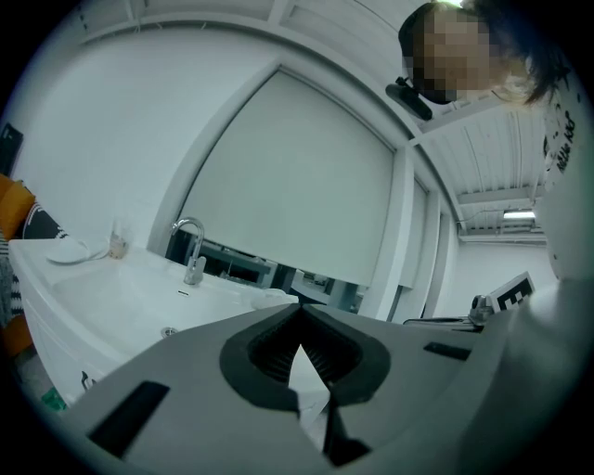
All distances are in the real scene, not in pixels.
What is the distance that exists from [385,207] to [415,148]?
101.9 cm

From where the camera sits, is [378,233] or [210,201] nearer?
[210,201]

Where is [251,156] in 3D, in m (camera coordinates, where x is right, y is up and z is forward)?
(-0.287, 0.499, 0.781)

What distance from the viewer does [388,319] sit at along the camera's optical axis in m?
1.660

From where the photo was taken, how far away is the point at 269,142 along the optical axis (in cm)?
81.9

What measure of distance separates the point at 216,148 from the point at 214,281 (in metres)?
0.756

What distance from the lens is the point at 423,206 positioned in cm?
167.8

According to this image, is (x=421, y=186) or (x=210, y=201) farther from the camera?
(x=421, y=186)

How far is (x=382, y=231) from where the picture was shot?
1.241m

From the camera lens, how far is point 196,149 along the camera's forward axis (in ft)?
1.843

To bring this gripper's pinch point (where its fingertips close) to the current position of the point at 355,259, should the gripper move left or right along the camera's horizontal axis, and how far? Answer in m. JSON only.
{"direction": "right", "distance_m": 0.469}

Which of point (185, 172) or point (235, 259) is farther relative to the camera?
point (235, 259)

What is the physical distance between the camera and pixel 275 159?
2.747 feet

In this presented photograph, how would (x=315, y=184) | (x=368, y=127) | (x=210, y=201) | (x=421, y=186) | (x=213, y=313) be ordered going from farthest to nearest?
1. (x=421, y=186)
2. (x=368, y=127)
3. (x=315, y=184)
4. (x=210, y=201)
5. (x=213, y=313)

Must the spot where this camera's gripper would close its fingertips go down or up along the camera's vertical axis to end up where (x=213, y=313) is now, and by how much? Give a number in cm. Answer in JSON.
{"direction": "down", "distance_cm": 22.0}

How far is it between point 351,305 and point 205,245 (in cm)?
170.7

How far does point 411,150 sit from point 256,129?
69.77 inches

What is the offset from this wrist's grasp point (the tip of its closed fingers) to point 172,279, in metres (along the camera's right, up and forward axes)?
(-0.506, -0.119, 0.322)

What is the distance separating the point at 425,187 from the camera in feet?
5.459

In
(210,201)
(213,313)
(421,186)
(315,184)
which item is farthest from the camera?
(421,186)

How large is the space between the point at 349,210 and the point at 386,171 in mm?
759

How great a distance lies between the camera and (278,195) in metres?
0.851

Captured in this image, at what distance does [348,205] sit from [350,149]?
52.1 centimetres

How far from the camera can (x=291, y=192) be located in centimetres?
88.4

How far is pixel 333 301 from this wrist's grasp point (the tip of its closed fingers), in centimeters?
163.8

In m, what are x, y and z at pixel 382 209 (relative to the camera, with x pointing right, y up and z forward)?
(0.826, 0.266, 1.238)

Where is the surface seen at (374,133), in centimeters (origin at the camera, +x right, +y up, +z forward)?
(83.1, 112.9, 121.6)
